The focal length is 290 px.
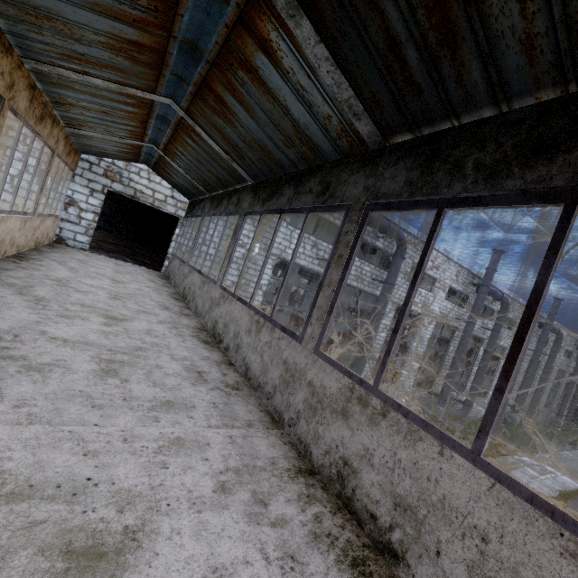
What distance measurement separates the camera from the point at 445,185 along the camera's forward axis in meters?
2.10

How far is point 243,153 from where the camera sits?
186 inches

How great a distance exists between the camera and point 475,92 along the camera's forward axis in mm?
1910

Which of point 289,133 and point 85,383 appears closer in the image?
point 85,383

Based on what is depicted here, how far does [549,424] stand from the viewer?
3322 centimetres

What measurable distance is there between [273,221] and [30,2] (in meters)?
10.2

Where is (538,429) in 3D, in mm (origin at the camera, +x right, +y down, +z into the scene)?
(24437, 13743, 28281)

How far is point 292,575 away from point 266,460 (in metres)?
0.85

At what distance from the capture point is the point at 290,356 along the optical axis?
3.06 m

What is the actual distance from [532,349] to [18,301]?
3876 cm

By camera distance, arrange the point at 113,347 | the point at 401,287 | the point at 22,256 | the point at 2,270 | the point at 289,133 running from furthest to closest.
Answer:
1. the point at 401,287
2. the point at 22,256
3. the point at 2,270
4. the point at 289,133
5. the point at 113,347

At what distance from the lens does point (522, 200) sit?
1.67 m

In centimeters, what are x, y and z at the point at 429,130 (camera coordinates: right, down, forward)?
(114, -129, 235)

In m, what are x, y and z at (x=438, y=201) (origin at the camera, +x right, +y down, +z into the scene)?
(1.09, -0.64, 2.12)

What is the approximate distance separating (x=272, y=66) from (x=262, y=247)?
10014 millimetres

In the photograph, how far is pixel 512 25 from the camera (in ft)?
5.01

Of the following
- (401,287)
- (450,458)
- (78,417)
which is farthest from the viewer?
(401,287)

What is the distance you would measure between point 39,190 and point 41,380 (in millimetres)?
6107

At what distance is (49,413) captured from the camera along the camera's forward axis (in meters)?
1.96

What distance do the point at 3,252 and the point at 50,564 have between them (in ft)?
20.4

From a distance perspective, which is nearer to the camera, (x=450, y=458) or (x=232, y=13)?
(x=450, y=458)

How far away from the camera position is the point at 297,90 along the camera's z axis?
9.29 feet
